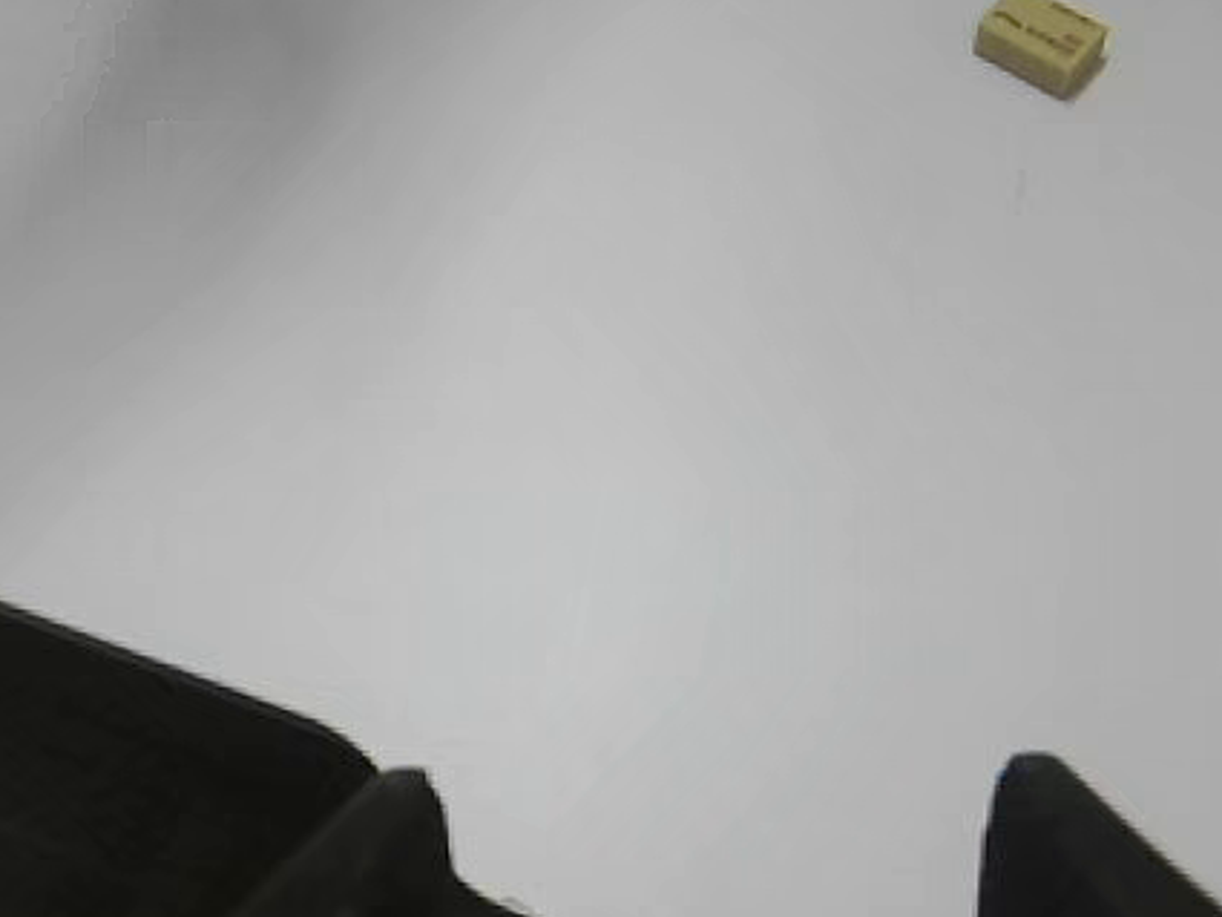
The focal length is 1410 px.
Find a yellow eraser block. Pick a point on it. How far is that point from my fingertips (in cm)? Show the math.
Where the fingertips would meet: at (723, 872), depth ≈ 12.1 cm
Yellow eraser block: at (1033, 38), depth ≈ 39.7 cm
Ahead = object depth - fingertip depth = 39.7 - 12.1 = 27.6 cm
Right of the fingertips ≈ 8.4 cm
Down from the fingertips ≈ -17.6 cm
Total distance = √(ahead² + right² + down²) = √(27.6² + 8.4² + (-17.6)²) = 33.8 cm
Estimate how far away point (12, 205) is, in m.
0.40
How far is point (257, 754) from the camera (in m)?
1.05
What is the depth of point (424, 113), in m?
0.41
